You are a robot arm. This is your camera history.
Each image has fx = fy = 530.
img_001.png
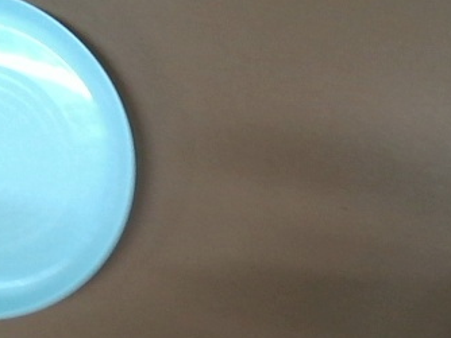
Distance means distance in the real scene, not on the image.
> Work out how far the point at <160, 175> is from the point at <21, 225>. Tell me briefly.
Roughly 8.8 cm in a straight line.
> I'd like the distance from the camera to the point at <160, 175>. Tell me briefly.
The depth is 31.6 cm.
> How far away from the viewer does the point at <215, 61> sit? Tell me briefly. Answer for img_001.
Around 31.0 cm.
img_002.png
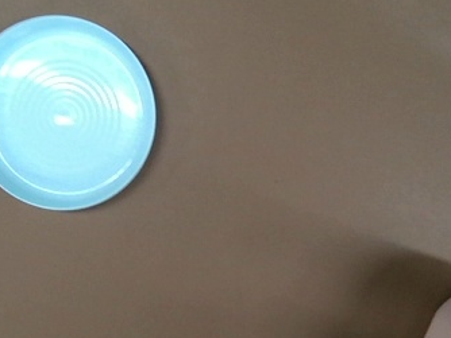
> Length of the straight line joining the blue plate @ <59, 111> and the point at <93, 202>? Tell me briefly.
About 9.6 cm apart.
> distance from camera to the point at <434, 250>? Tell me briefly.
54.2 cm, roughly.
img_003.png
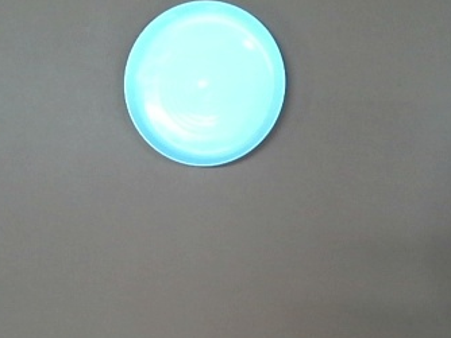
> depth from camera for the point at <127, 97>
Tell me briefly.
Its depth is about 61.9 cm.
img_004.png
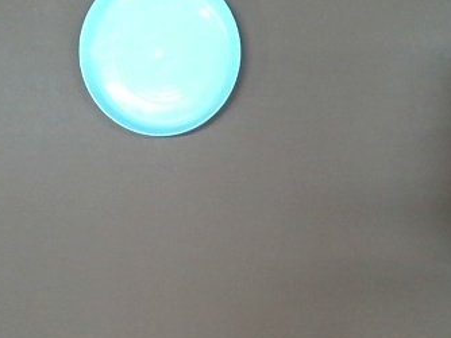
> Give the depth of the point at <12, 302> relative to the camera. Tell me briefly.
The camera is 65.6 cm from the point at <12, 302>.
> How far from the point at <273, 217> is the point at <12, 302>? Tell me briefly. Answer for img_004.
Roughly 35.1 cm.
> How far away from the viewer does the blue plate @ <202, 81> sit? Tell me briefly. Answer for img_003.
It's 62.3 cm away.
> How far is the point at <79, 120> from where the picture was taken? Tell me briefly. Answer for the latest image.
It's about 63.8 cm away.
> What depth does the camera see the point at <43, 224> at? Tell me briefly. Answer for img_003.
64.9 cm or so.
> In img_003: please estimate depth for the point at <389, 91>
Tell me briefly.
About 60.9 cm.
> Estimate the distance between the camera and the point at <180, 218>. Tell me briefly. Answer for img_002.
That's 53.6 cm.
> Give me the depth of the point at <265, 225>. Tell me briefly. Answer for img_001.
Approximately 32.3 cm.
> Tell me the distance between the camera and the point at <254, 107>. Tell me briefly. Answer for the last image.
62.9 cm or so.
